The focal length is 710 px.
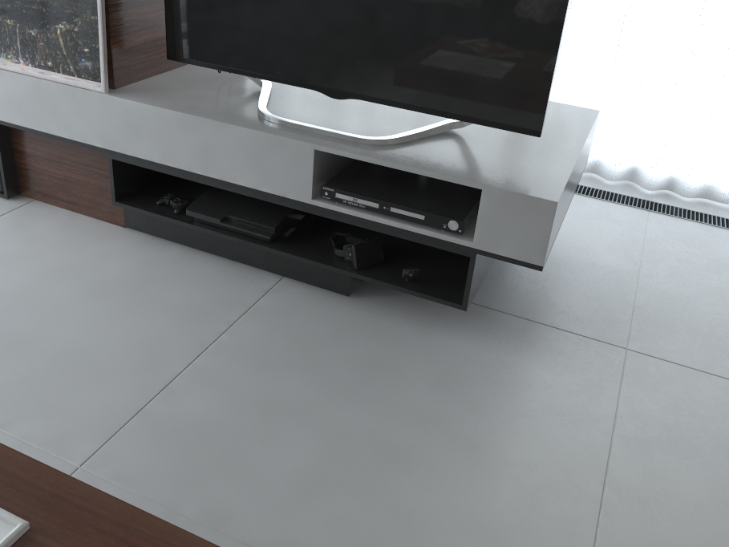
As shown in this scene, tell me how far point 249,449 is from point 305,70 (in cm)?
111

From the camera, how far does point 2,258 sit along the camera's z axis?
2251mm

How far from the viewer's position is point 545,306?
2278 mm

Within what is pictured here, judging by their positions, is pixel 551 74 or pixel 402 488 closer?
pixel 402 488

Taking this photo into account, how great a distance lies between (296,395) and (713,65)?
2.23 m

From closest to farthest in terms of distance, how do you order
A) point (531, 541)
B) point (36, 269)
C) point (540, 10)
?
point (531, 541)
point (540, 10)
point (36, 269)

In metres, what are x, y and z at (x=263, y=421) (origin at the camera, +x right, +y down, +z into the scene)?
(-0.24, 0.35, 1.74)

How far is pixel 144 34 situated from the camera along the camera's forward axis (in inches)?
89.5

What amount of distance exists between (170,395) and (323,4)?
1.15 metres

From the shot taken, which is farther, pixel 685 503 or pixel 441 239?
pixel 441 239

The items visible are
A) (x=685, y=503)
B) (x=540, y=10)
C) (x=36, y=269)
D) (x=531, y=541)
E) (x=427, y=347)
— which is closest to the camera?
(x=531, y=541)

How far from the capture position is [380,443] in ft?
5.61

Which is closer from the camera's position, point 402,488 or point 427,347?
point 402,488

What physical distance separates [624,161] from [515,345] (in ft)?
4.80

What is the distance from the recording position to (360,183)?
2.05m

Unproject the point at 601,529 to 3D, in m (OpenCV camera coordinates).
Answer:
(0.50, 0.54, 1.55)

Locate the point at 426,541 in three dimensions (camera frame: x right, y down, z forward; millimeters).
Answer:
(125, 542, 1488)

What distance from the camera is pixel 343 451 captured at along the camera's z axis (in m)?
1.68

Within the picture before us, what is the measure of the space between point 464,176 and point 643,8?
1.58 meters

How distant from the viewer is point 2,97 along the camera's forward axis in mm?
2363

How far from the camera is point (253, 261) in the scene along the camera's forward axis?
232cm

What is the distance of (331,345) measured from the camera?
2013mm

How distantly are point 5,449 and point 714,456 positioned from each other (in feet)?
5.11
